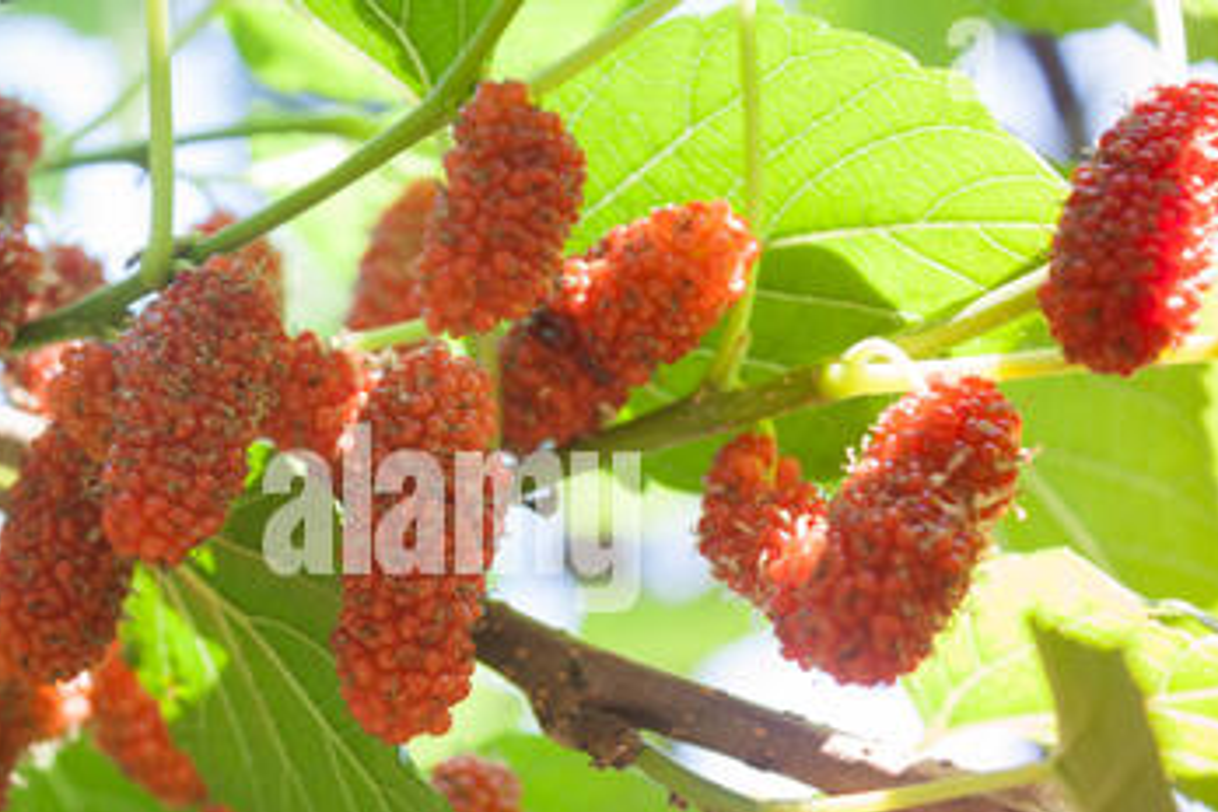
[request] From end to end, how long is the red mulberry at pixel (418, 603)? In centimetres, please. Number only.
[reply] 2.5
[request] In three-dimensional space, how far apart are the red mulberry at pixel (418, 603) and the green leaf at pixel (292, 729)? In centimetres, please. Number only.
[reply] 4.3
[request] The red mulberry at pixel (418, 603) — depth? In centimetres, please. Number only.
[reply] 17.5
